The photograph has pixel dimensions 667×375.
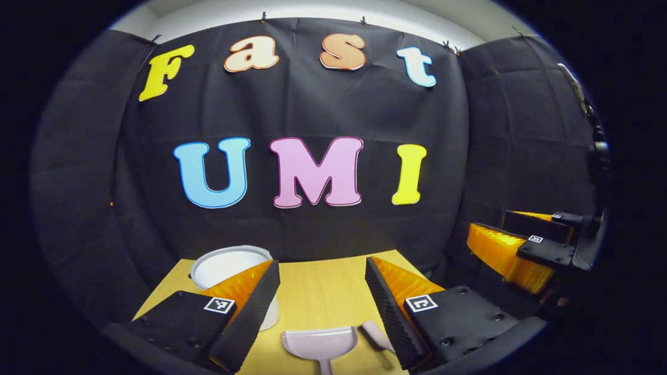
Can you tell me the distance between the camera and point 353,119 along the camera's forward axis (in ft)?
1.73

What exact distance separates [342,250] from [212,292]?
61.1cm

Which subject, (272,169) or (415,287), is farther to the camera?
(272,169)

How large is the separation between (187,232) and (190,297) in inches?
25.79

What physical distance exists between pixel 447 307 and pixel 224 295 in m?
0.11

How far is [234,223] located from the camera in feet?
1.81

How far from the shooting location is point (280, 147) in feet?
1.67

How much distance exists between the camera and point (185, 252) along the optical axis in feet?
1.78

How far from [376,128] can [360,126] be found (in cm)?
5.2

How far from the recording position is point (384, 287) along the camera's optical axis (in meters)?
0.09

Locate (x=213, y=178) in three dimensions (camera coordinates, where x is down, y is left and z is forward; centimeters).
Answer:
(-2.9, 35.8, 49.7)

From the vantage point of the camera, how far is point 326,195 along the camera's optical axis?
568 mm

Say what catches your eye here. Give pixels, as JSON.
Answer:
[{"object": "desktop", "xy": [320, 294]}]

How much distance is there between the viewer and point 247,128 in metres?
0.48

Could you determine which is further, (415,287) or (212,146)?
(212,146)

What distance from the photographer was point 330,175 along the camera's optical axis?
0.55m

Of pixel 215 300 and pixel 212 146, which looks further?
pixel 212 146

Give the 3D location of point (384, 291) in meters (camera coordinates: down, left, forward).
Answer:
(0.065, -0.029, 0.090)
